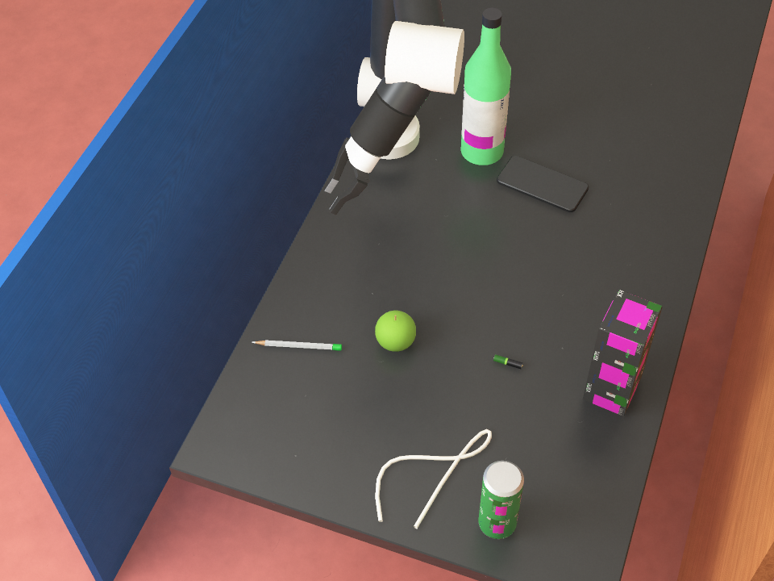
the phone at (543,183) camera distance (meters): 1.96
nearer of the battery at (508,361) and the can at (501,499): can
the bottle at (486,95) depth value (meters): 1.87
